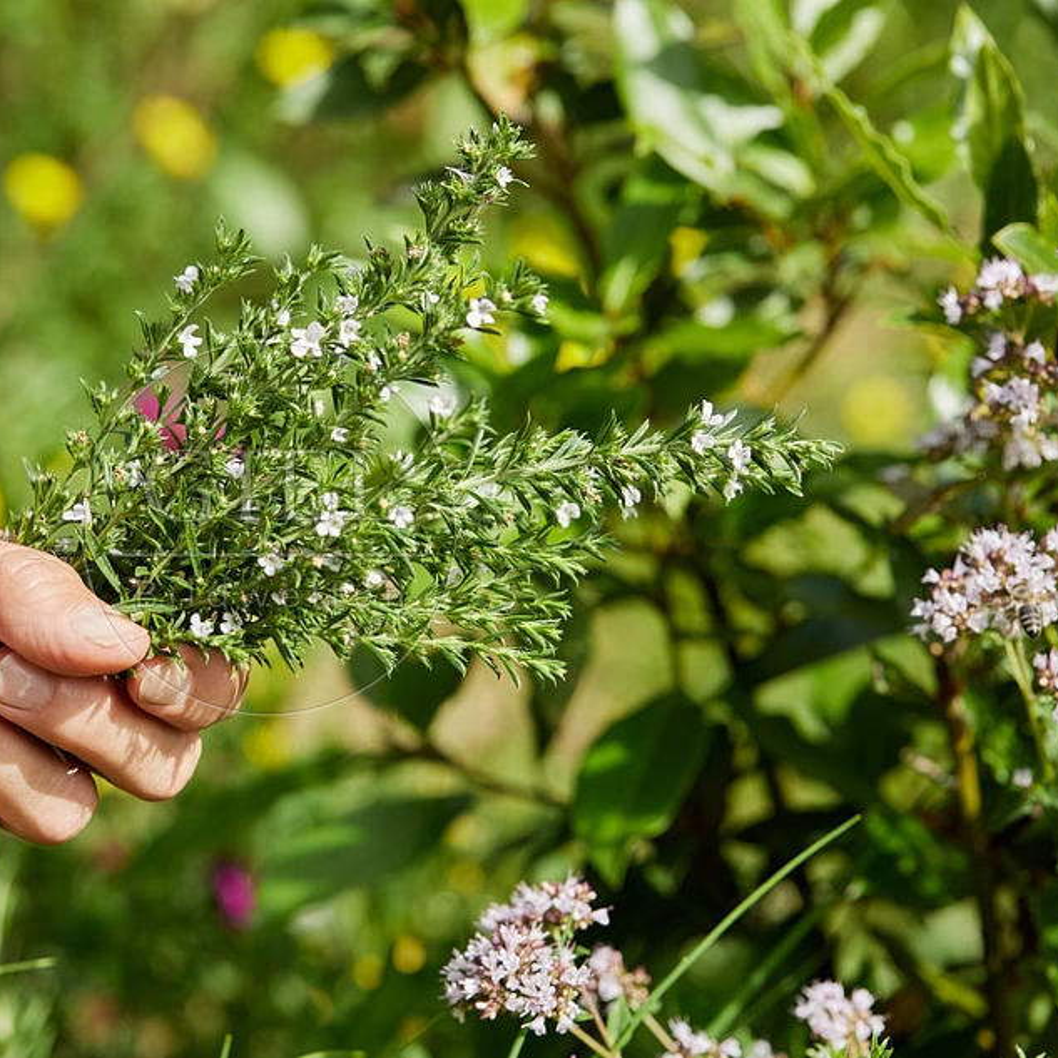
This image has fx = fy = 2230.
Of the two, the broad green leaf near (356, 848) and the herb sprig near (350, 463), the farther is the broad green leaf.
The broad green leaf near (356, 848) is roughly 0.022 metres across.
Width-wise, the pink flower cluster near (537, 960) comes in at 0.037 metres.
The camera depth at the pink flower cluster near (537, 960) is 0.464 metres.
